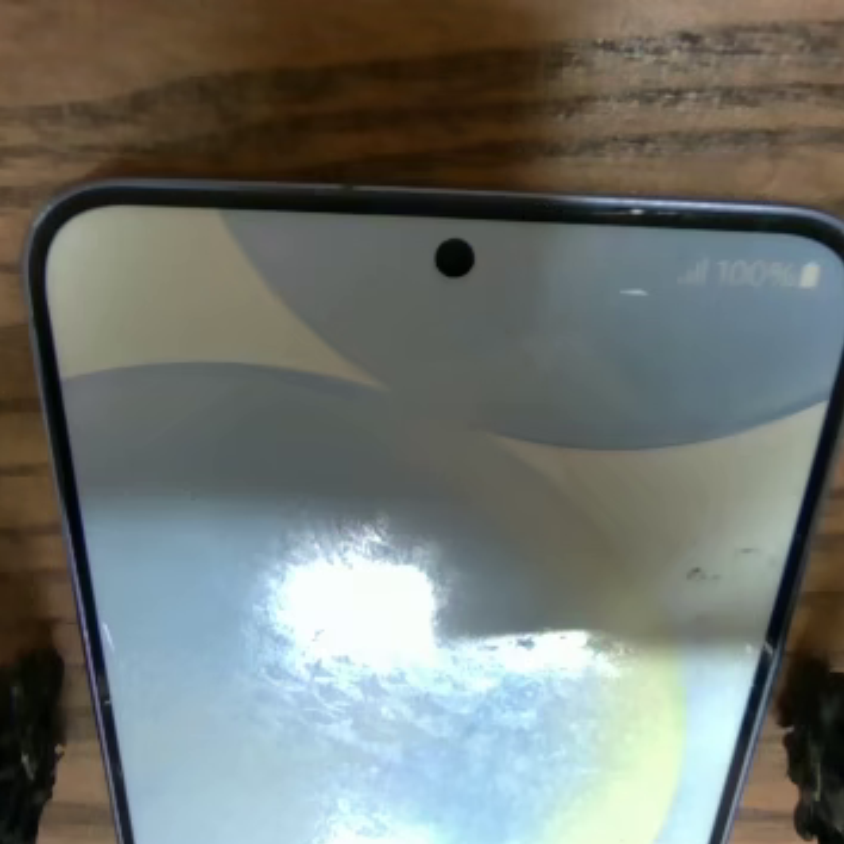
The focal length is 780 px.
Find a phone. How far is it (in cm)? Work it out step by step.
Location: (447, 416)
Edge pixels: (65, 519), (811, 519)
Apparent size = 811 - 65 = 746 px
Real size ~ 7.5 cm
Depth = focal length * real size / apparent size = 780 * 7.5 / 746 = 7.8 cm
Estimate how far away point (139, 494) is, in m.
0.077
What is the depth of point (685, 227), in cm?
6.6
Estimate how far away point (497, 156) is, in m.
0.072
